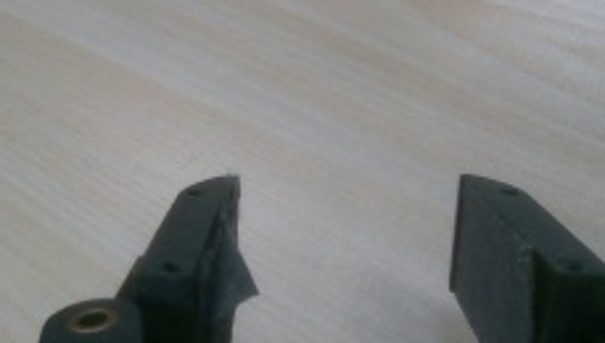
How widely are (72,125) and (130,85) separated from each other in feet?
0.070

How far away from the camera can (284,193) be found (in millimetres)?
150

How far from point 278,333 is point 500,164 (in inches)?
2.68

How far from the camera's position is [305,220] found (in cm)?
14.5

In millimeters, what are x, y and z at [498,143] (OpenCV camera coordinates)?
(49, -7, 146)

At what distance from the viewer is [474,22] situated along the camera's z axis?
0.167 meters

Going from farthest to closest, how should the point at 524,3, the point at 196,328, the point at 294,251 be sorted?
the point at 524,3
the point at 294,251
the point at 196,328

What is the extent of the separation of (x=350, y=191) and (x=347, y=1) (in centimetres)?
6.7

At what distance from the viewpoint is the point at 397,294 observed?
13.1cm

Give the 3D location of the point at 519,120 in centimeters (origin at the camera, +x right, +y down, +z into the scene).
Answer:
(5.6, -1.3, 14.9)

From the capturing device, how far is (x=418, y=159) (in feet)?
0.486

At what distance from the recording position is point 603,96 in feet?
0.484

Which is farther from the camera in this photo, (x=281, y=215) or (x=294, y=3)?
(x=294, y=3)

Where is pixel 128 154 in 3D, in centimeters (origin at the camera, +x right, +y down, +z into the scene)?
(-5.1, -0.5, 16.6)

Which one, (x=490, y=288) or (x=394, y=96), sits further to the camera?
(x=394, y=96)

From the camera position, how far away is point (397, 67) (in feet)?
0.538

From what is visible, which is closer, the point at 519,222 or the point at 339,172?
the point at 519,222

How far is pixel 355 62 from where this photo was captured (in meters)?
0.168

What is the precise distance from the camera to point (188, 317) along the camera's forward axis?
70 millimetres

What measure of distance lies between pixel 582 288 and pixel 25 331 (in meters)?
0.131

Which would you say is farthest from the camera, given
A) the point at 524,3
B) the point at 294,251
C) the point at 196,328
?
the point at 524,3

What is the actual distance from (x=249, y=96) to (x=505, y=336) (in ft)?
0.358

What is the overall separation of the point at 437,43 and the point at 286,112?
48mm
